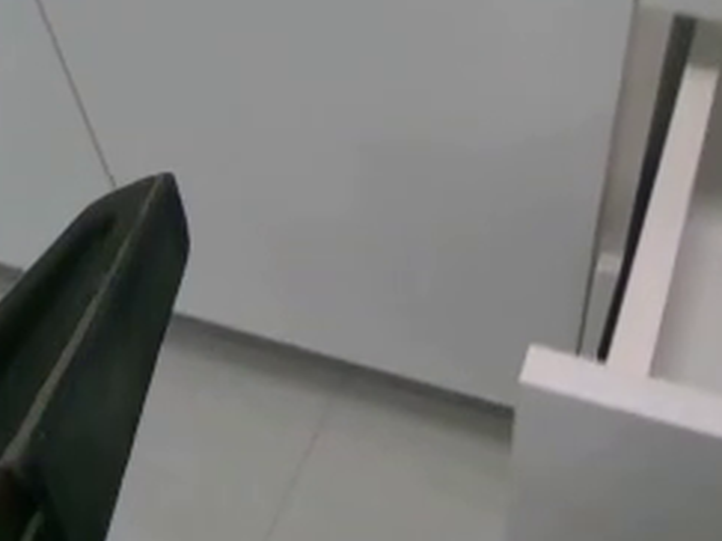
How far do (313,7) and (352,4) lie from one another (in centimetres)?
2.6

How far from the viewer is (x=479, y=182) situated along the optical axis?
2.043 feet

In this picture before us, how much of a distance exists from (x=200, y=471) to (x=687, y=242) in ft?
1.712

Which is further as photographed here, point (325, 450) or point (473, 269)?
point (325, 450)

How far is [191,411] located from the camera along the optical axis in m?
0.958

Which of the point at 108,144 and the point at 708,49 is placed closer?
the point at 708,49

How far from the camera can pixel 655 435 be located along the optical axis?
34.8cm

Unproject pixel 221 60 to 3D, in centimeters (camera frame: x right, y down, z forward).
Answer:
(-8.9, -13.3, 62.5)

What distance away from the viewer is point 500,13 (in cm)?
51.7

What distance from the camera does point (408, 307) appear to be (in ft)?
2.495

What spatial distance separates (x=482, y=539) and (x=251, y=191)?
37.4cm

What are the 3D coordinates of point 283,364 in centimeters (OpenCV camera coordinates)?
(-7.8, 9.1, 98.0)

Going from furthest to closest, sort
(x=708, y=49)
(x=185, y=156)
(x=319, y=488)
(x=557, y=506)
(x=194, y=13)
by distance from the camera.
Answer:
(x=319, y=488) > (x=185, y=156) > (x=194, y=13) > (x=708, y=49) > (x=557, y=506)

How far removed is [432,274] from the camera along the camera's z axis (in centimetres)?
71.6

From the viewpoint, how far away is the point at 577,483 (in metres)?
0.392

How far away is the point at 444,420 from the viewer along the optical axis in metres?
0.928

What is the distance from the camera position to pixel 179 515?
0.900 meters

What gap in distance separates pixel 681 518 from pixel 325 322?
46.6cm

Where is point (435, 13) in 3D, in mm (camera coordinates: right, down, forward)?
(40, -143, 533)

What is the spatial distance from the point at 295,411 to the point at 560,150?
1.519 feet

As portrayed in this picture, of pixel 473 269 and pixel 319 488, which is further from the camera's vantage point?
pixel 319 488

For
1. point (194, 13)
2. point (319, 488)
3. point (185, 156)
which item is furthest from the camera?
point (319, 488)

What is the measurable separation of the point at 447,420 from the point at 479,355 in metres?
0.174
